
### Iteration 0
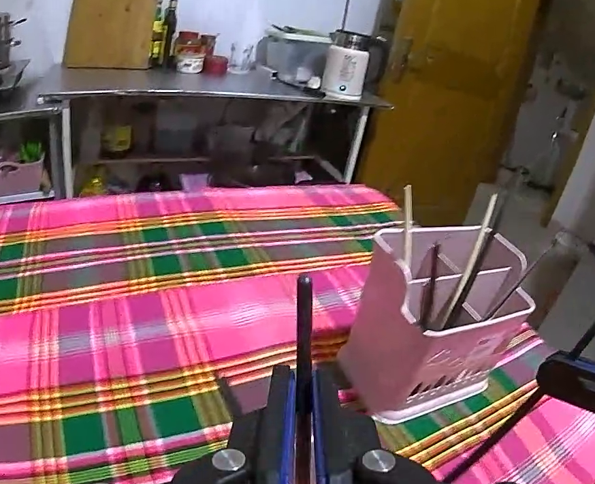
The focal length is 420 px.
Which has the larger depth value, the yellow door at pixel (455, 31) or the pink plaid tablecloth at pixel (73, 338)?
the yellow door

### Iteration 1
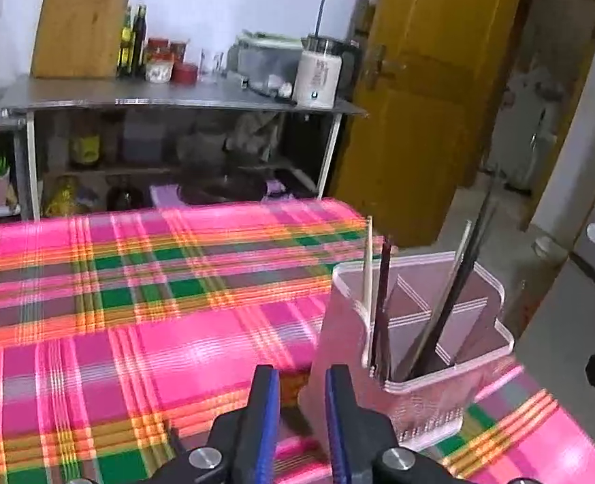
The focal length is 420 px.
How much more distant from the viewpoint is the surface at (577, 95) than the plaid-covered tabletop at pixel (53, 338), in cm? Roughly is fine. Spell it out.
two hundred centimetres
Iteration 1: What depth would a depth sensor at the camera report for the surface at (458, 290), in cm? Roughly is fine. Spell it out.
thirty centimetres
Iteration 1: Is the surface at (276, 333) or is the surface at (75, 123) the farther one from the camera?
the surface at (75, 123)

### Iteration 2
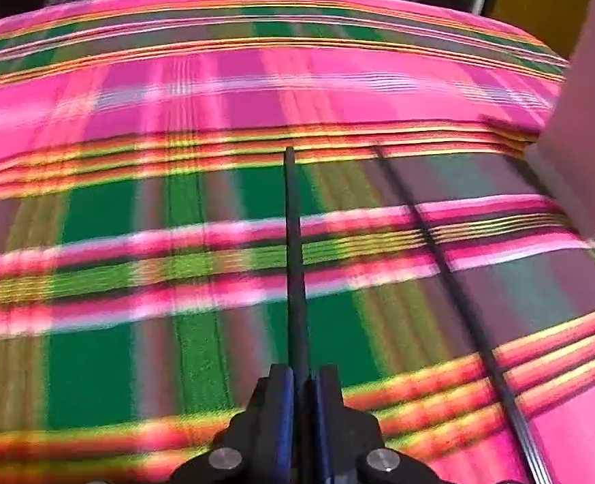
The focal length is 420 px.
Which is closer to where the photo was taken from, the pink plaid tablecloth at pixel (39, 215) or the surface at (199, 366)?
the surface at (199, 366)
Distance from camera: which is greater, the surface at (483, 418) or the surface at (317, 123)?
the surface at (317, 123)

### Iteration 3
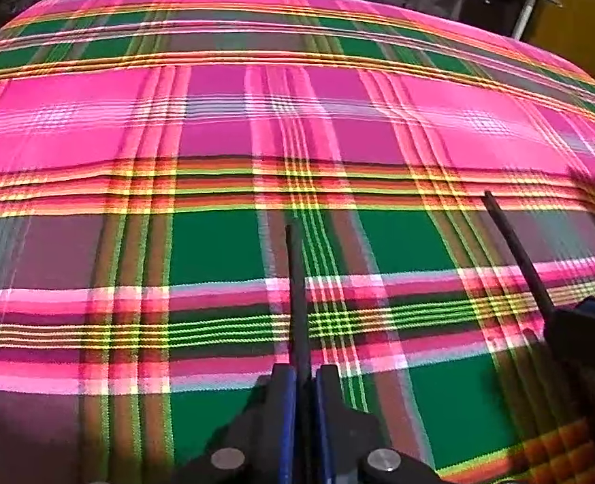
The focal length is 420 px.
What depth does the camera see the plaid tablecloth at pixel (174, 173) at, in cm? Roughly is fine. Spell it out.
eighteen centimetres
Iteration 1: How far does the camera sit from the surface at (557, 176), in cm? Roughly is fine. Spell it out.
two hundred sixty-three centimetres

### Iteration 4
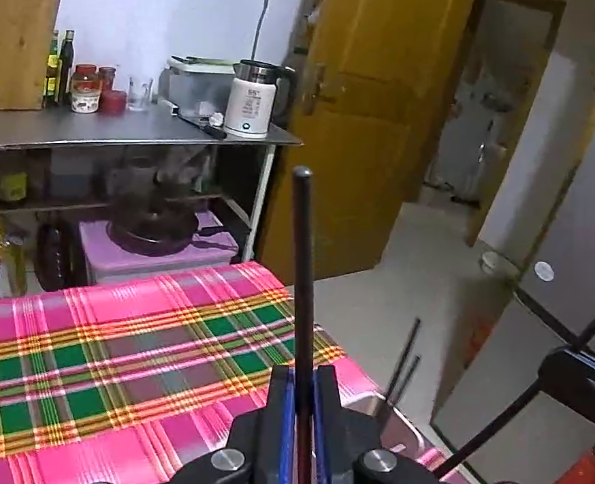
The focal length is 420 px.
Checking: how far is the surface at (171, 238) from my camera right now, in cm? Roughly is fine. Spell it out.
one hundred thirty-four centimetres
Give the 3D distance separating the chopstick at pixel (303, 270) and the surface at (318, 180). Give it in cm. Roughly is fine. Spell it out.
one hundred sixty-one centimetres
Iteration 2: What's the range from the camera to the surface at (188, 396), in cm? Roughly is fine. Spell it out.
twelve centimetres
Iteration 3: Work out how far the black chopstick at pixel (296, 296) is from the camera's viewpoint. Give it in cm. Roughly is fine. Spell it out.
fifteen centimetres
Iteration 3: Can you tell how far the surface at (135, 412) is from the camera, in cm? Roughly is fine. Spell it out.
eleven centimetres
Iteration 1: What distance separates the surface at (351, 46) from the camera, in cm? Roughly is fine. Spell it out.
one hundred thirty centimetres
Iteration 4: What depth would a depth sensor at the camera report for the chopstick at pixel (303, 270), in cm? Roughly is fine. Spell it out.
ten centimetres
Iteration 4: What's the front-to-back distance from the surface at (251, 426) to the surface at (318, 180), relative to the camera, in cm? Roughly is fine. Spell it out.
one hundred sixty centimetres
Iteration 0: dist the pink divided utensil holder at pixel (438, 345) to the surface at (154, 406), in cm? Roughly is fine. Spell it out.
twenty-three centimetres
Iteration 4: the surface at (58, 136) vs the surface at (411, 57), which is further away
the surface at (411, 57)
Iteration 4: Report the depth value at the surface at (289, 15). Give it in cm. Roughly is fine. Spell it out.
one hundred sixty-one centimetres
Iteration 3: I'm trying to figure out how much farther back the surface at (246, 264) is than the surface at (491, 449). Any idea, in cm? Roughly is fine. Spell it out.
four centimetres
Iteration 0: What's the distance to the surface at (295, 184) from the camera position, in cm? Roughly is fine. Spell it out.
one hundred fifty-four centimetres
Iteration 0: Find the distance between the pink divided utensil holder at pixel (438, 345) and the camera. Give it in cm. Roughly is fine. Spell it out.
thirty centimetres
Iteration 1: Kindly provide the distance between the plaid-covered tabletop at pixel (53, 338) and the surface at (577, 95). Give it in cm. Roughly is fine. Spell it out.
three hundred twenty centimetres
